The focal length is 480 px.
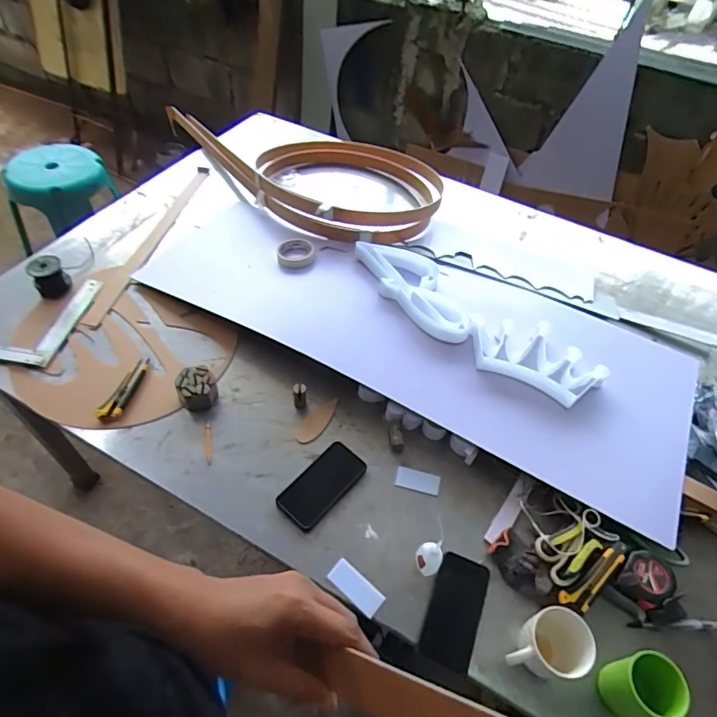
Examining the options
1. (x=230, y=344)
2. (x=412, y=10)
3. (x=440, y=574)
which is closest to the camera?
(x=440, y=574)

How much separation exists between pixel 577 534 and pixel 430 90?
6.027 ft

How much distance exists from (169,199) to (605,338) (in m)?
1.15

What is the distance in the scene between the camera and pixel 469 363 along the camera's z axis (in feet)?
3.23

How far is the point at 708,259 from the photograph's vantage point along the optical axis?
1.91 m

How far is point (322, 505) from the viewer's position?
0.83 m

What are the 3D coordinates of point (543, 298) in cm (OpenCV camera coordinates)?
(43.9, -14.2, 113.8)

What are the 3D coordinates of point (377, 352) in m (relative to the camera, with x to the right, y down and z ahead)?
(0.042, -0.012, 1.045)

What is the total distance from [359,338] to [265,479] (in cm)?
37.1

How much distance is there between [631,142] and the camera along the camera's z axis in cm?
174.8

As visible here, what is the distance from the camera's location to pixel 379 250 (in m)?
1.14

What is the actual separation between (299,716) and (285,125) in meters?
1.74

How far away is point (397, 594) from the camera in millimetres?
772

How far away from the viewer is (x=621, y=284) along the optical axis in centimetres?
127.6

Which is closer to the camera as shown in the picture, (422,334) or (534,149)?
(422,334)

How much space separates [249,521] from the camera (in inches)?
32.21

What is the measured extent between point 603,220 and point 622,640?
1698 millimetres

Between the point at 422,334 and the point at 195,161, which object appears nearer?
the point at 422,334

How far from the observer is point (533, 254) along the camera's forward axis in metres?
1.35

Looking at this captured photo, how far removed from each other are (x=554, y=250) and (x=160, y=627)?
1.32 meters

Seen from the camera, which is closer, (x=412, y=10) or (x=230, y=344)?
(x=230, y=344)

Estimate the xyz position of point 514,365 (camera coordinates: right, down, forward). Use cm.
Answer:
(31.4, 1.4, 96.6)

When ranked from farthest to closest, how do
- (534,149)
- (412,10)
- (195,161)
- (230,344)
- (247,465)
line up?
(534,149) > (412,10) > (195,161) > (230,344) > (247,465)
